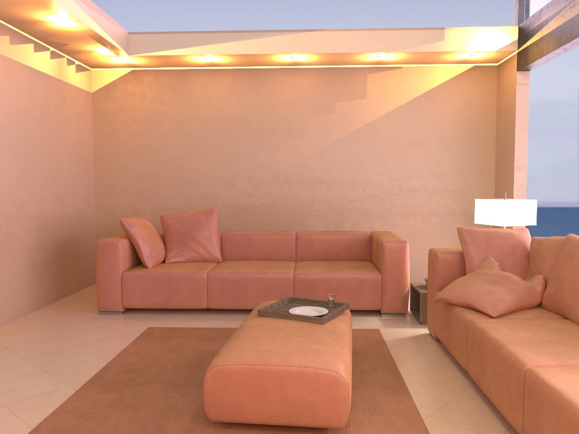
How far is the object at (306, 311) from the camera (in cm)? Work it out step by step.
Edges: (288, 311), (328, 311)
Real size: about 24.3 cm
Size in the image = 328 - 288 = 40 px
Focal length: about 500 px
Distance = focal length * real size / size in the image = 500 * 24.3 / 40 = 303.8 cm
